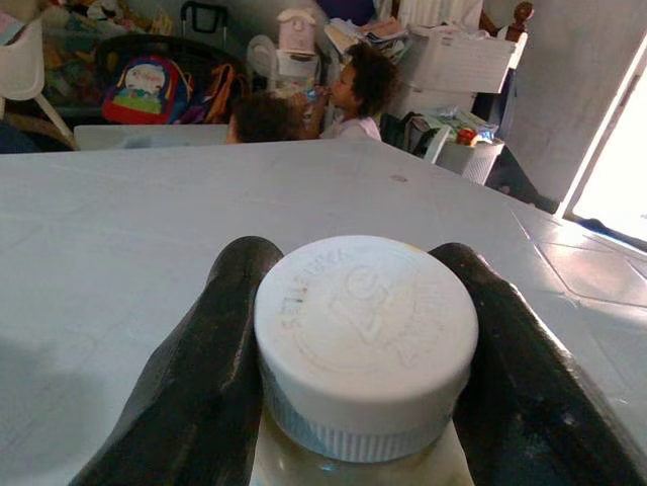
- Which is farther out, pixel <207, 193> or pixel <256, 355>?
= pixel <207, 193>
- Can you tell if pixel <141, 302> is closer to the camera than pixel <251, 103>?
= Yep
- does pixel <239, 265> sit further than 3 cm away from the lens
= Yep
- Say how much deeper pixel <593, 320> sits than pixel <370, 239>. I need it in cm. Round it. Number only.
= 26
